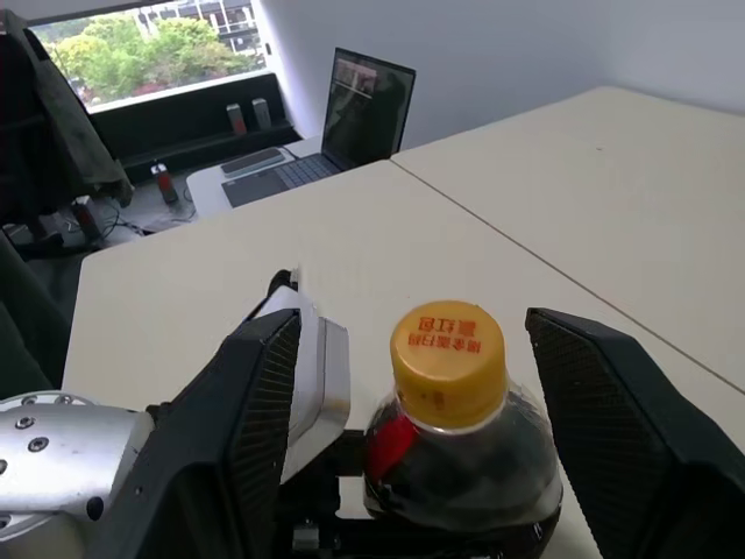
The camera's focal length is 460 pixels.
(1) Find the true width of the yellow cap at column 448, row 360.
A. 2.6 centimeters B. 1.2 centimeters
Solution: A.
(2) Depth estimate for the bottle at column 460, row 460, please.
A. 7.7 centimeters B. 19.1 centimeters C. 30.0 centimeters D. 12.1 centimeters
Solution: D.
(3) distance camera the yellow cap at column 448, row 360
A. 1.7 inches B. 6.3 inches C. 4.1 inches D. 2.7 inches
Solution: C.
